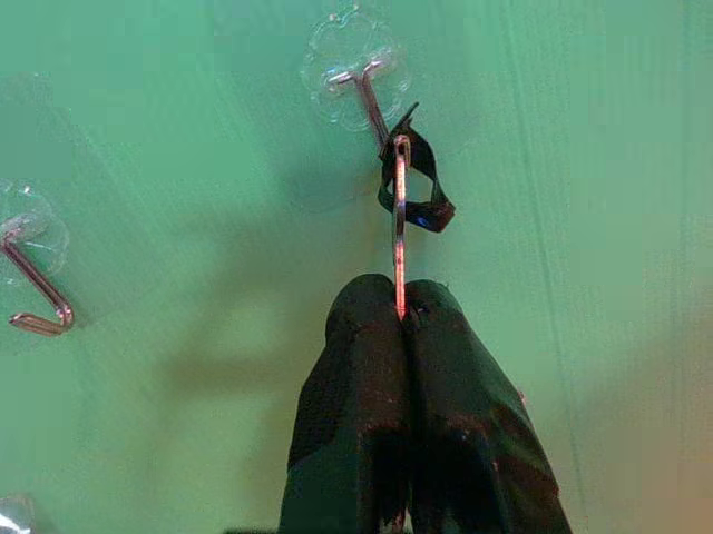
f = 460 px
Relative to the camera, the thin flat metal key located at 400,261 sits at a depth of ten centimetres.
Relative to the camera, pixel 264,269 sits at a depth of twelve centimetres.
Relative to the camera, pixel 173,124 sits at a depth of ten centimetres.
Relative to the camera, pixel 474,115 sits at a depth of eleven centimetres.
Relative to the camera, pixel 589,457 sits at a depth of eighteen centimetres.
